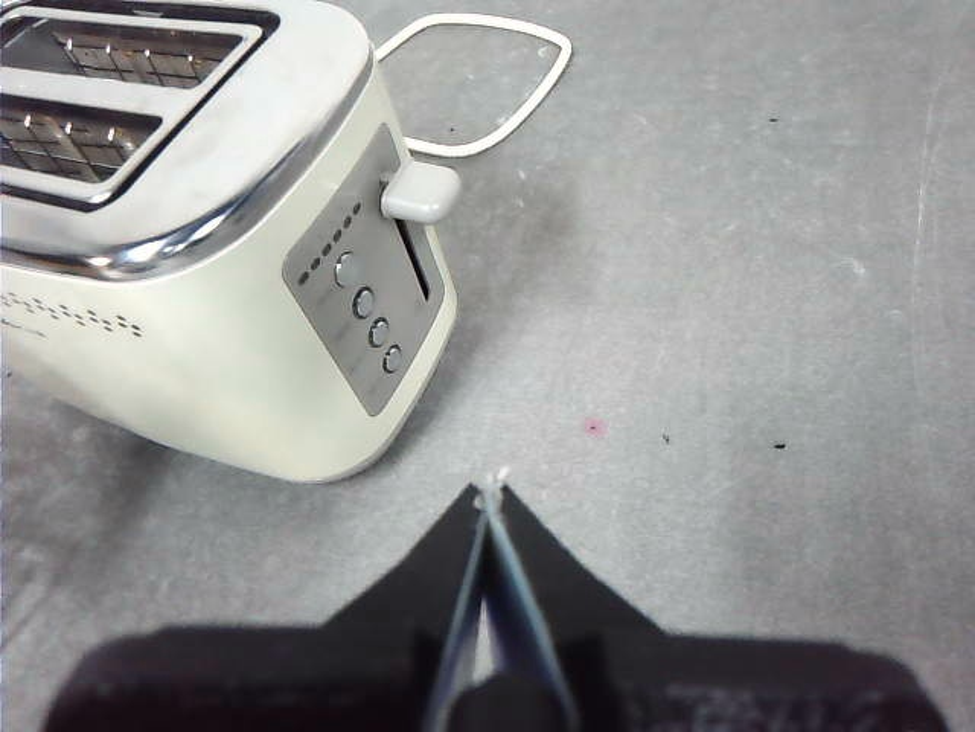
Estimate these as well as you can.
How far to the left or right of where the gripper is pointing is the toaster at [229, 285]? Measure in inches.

left 3.6

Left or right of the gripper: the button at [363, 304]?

left

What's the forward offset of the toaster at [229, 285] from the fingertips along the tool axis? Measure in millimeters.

112

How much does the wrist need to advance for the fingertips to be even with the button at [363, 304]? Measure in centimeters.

16.6

